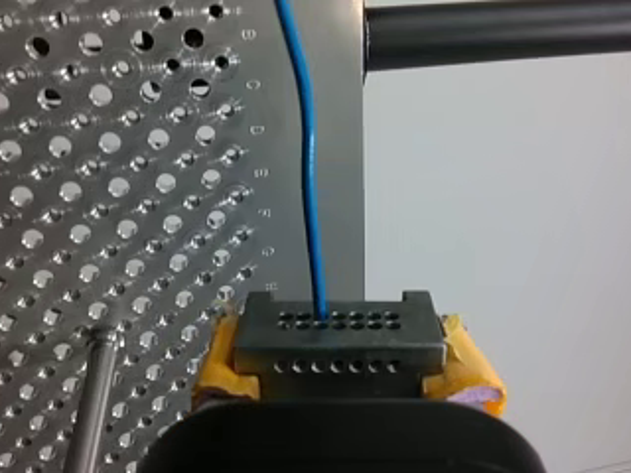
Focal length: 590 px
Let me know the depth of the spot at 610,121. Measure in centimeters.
It's about 105.3 cm away.
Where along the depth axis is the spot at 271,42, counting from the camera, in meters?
About 0.255 m.
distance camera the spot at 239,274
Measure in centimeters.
29.4 cm.
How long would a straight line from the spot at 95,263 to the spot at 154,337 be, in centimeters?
Roughly 4.9 cm.
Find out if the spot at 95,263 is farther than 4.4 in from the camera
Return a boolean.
True
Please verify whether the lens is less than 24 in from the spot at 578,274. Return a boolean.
False
